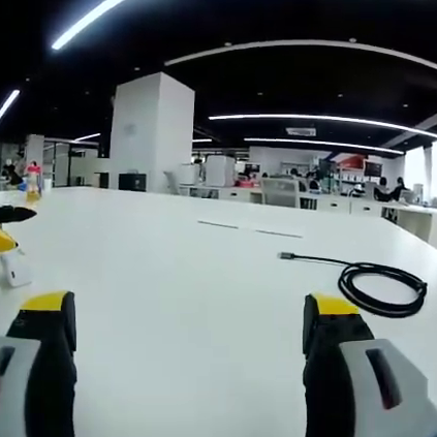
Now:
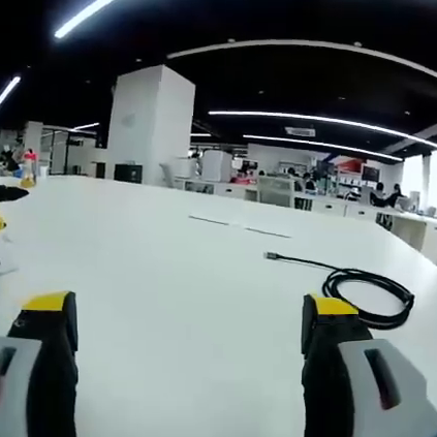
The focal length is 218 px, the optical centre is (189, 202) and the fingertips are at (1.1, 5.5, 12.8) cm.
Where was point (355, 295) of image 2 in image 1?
[370, 287]
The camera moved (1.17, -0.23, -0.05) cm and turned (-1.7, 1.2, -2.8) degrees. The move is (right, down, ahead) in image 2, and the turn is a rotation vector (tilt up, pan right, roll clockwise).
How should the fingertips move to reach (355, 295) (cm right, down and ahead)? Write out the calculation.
Match in image 1: (370, 287)
Lens distortion: too large to triangulate
Depth by eye: about 21.0 cm
Right of the camera: about 22.5 cm
Down from the camera: about 12.6 cm
From the fingertips = (right, down, depth) - fingertips = (22.5, 12.6, 21.0) - (1.1, 5.5, 12.8) = (21.4, 7.1, 8.2) cm
Would closing now pinch that exact spot? no
